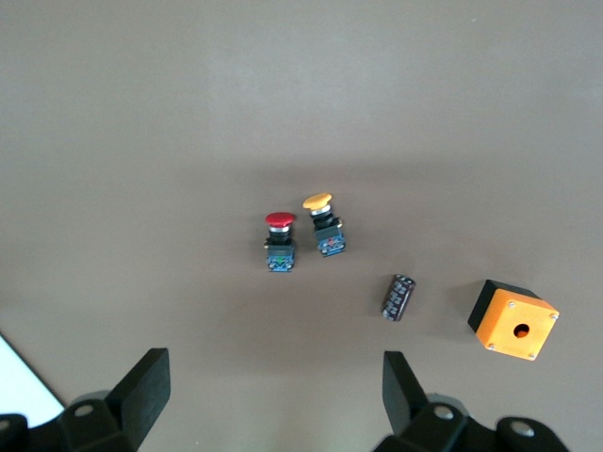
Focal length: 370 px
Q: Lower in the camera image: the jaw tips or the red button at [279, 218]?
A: The jaw tips
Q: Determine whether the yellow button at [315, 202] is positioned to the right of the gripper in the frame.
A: Yes
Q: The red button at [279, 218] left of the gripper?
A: Yes
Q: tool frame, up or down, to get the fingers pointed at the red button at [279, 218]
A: Up
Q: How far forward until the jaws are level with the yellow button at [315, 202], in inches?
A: 12.4 inches
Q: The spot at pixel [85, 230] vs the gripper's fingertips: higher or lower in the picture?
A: Higher
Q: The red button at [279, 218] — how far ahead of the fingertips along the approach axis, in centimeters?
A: 32.8 centimeters
